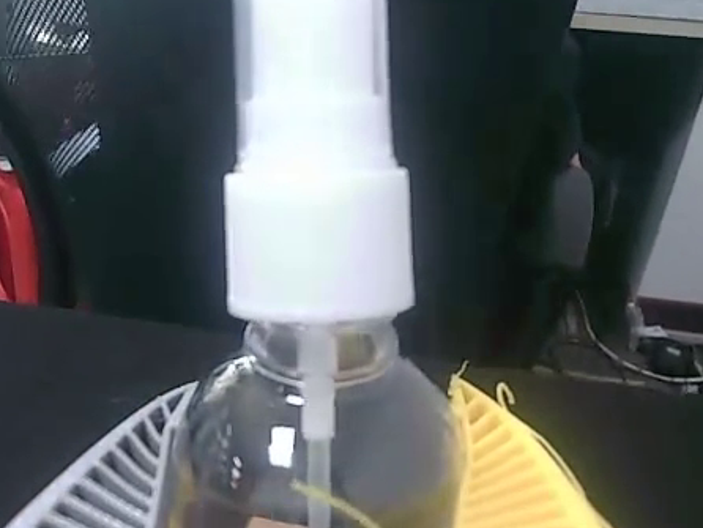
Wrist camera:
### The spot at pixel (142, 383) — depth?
around 0.298 m

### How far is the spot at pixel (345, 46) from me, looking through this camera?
around 0.092 m

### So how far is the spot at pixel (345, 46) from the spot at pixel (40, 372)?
around 0.256 m

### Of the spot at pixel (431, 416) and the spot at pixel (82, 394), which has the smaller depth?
the spot at pixel (431, 416)

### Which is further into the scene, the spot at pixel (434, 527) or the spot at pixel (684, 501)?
the spot at pixel (684, 501)

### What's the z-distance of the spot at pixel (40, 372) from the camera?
around 0.298 m

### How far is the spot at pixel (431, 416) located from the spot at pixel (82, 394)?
around 0.222 m

